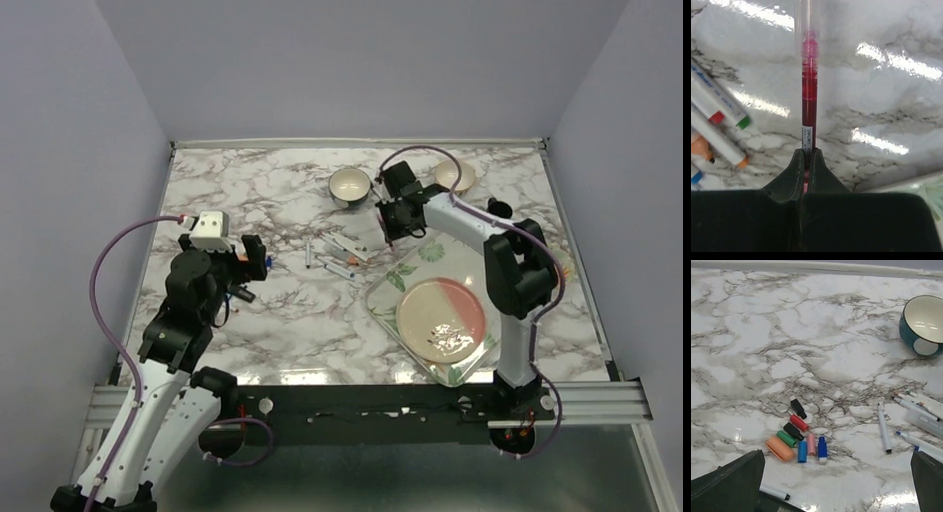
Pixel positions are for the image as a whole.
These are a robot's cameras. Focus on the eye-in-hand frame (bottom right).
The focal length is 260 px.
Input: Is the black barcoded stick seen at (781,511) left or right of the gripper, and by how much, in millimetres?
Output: 80 millimetres left.
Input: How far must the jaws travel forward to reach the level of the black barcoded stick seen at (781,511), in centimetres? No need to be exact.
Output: 5 centimetres.
